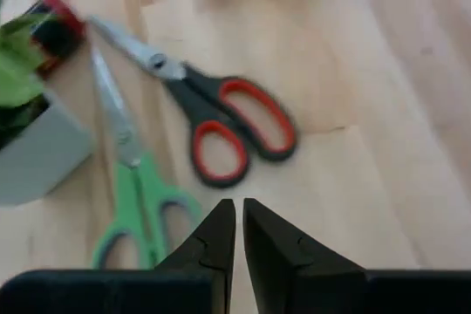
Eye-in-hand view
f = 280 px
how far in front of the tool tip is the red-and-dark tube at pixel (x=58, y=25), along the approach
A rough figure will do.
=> around 0.12 m
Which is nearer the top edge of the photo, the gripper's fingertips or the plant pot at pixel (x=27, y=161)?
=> the plant pot at pixel (x=27, y=161)
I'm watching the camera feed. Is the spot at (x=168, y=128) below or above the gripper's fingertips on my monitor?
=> above
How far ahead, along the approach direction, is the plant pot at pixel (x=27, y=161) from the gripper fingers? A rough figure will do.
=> around 0.04 m
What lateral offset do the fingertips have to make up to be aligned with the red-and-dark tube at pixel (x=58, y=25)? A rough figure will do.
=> left by 0.12 m
